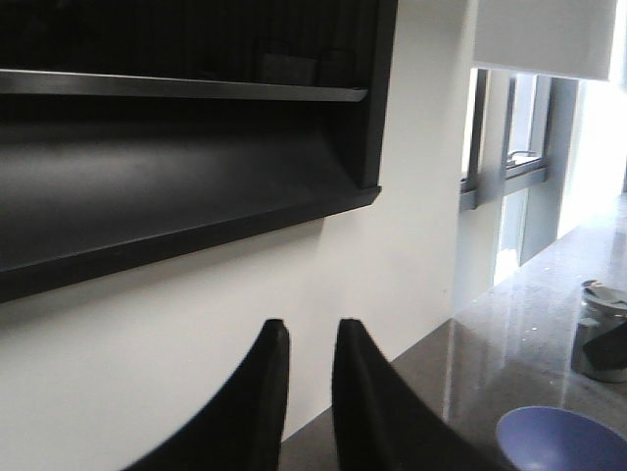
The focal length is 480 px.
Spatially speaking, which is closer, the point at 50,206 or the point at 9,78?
the point at 9,78

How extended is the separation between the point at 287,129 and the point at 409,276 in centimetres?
39.7

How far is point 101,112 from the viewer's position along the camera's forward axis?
349 millimetres

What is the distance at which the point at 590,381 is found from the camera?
74.9cm

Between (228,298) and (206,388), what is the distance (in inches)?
3.64

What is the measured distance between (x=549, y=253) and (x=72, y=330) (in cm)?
126.7

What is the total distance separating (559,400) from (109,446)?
0.605 m

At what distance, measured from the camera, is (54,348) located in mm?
369

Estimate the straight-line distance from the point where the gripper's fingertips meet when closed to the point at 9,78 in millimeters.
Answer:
236

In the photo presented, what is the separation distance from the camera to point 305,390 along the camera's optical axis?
630 mm

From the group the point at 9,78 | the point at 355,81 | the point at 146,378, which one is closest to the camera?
the point at 9,78

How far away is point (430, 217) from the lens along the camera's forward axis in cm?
81.2

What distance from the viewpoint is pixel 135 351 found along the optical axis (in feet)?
1.390

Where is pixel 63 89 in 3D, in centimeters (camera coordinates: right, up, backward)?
(-14.2, 7.2, -27.7)

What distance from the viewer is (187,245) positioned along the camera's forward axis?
0.368m

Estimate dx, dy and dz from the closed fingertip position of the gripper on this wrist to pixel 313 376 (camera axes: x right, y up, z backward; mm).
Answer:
(0, -178, -522)

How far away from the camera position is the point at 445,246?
88.1 centimetres

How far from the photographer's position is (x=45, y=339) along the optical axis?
0.363m

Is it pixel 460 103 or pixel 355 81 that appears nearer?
pixel 355 81

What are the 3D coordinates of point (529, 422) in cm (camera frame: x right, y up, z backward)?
(26.0, -24.9, -58.9)

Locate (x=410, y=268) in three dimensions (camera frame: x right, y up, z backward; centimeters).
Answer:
(15.9, -8.6, -79.4)

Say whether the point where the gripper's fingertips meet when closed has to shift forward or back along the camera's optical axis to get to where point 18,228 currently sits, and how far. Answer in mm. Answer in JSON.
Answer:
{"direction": "forward", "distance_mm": 173}

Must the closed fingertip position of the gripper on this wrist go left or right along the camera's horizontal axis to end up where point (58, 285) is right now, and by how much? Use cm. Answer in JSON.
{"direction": "left", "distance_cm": 15.7}

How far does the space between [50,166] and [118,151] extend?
49 mm

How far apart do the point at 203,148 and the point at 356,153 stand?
0.583ft

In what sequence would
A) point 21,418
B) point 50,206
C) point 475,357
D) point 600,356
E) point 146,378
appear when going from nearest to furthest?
point 50,206
point 21,418
point 146,378
point 600,356
point 475,357

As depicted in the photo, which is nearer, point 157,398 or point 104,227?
point 104,227
